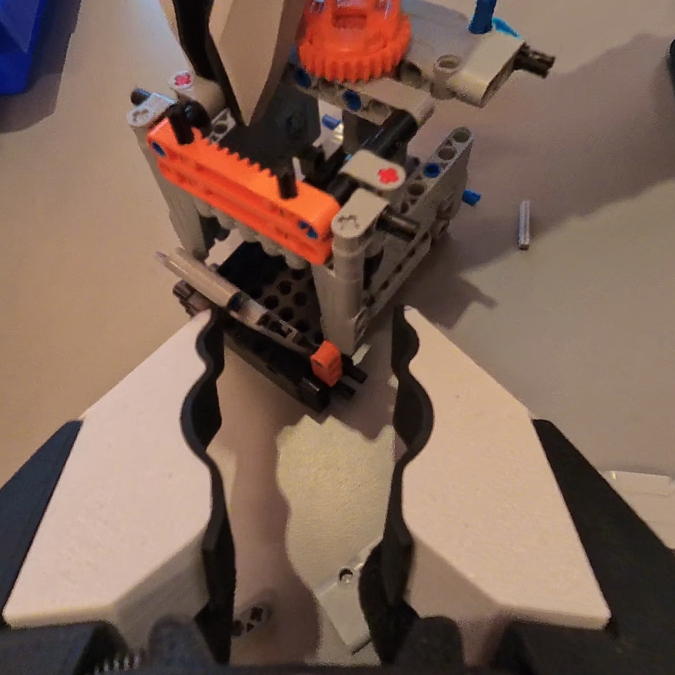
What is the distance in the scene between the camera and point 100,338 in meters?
0.21

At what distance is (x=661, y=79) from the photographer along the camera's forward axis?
0.870 feet

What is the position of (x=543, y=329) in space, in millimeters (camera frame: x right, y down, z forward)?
(83, -2, 210)

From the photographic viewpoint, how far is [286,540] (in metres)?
0.18

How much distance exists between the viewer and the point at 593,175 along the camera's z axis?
24.2 centimetres

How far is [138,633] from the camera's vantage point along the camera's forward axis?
0.06m

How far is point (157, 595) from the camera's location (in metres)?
0.06

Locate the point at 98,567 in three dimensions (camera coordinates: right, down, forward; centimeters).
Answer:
(-3.2, 3.1, 6.3)

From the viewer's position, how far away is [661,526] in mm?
171

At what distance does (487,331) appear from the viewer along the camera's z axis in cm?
21.0

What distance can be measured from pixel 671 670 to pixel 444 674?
2.7 centimetres

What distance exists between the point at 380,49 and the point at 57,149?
20.9 centimetres

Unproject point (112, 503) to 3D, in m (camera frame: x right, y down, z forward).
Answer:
(-0.035, 0.026, 0.072)

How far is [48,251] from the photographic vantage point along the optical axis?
0.23 meters
